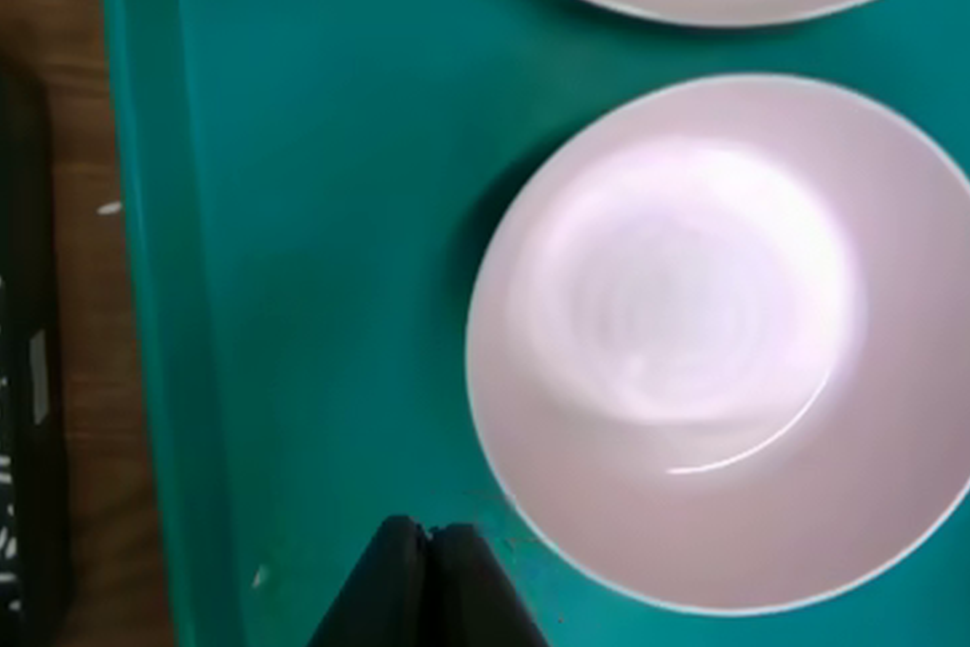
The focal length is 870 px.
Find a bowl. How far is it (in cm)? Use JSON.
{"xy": [741, 324], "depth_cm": 23.0}
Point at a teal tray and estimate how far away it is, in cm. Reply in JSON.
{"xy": [356, 73], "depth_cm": 22.7}
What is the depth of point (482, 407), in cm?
18.9
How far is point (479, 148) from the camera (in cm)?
22.9
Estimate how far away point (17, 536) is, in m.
0.203
